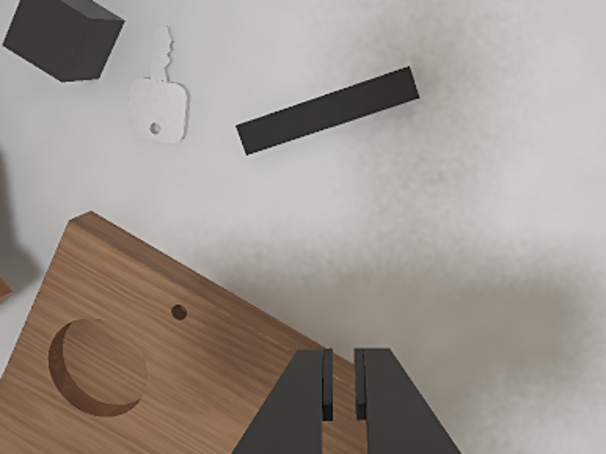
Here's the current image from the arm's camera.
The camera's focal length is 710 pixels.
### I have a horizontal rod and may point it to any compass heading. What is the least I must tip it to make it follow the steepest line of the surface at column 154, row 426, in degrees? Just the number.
0

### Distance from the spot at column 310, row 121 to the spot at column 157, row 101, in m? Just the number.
0.054

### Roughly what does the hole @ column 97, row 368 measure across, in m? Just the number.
0.039

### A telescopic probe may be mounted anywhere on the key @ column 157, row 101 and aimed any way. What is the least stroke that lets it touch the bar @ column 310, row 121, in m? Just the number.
0.018

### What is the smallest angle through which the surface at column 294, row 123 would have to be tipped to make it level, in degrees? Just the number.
0

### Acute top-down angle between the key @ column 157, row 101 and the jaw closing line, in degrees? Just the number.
81

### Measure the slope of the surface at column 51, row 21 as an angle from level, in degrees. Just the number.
0

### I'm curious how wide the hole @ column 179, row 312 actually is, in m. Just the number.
0.006

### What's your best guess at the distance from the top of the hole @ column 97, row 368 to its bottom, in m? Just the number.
0.010

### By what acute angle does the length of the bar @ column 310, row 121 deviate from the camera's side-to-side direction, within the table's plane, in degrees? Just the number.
20

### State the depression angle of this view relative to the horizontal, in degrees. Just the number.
70

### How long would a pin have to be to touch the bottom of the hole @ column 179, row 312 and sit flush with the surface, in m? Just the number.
0.007

